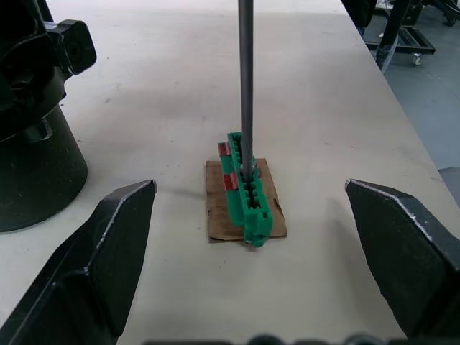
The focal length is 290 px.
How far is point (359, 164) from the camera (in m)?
0.122
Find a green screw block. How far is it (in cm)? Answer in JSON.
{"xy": [249, 211], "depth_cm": 8.8}
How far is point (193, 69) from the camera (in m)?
0.186
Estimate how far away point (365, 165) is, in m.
0.122
